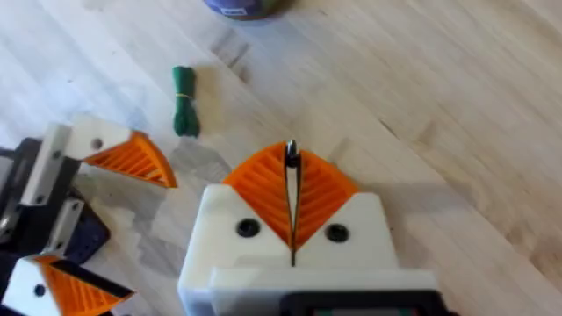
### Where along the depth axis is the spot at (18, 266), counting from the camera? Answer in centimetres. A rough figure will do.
27

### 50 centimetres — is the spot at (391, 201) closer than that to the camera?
yep

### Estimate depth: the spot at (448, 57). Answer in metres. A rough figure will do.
0.41

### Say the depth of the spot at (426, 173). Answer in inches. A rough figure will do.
16

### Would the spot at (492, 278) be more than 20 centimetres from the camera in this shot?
yep

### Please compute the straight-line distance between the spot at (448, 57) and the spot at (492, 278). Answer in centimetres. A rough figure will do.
27

